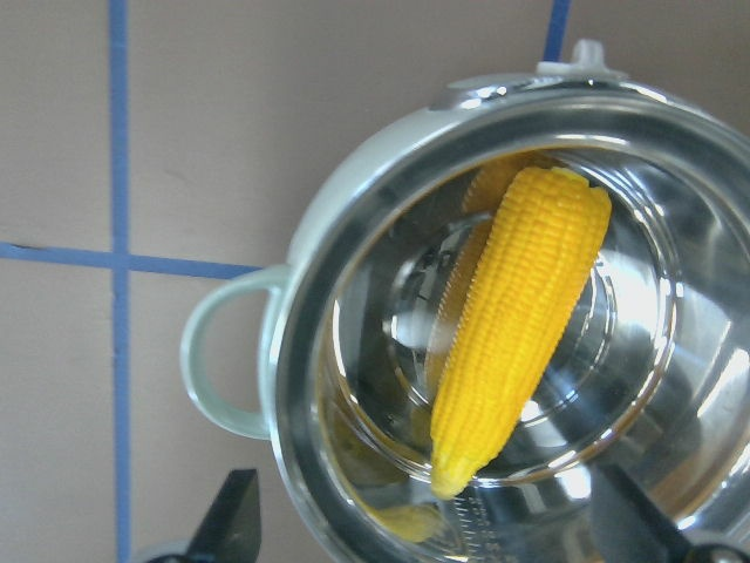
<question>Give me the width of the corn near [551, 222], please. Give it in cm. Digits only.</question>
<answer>4.6</answer>
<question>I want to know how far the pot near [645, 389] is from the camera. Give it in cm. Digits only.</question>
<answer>29.7</answer>
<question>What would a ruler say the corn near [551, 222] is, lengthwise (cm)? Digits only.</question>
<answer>17.8</answer>
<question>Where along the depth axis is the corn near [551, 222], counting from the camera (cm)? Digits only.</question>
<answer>23.3</answer>
